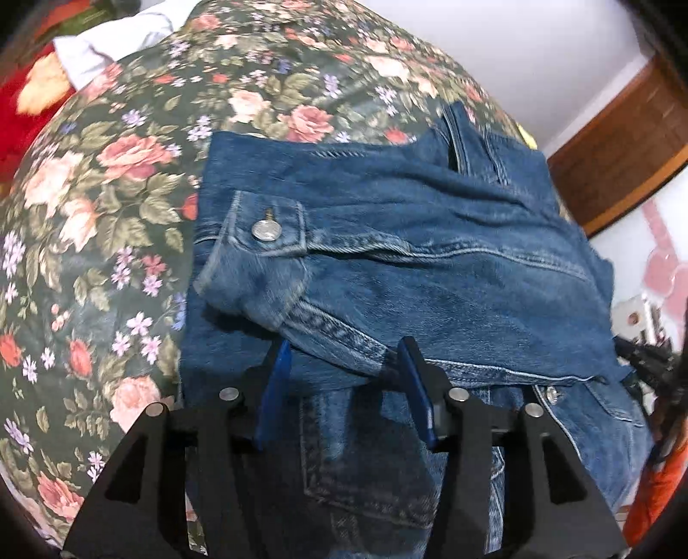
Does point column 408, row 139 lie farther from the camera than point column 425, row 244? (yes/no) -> Yes.
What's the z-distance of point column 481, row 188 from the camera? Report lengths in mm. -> 219 millimetres.
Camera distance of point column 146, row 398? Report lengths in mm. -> 111 millimetres.
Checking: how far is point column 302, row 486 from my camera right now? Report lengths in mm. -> 101 millimetres.
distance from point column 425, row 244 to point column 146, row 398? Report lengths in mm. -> 203 millimetres.
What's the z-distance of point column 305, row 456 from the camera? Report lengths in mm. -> 112 millimetres.
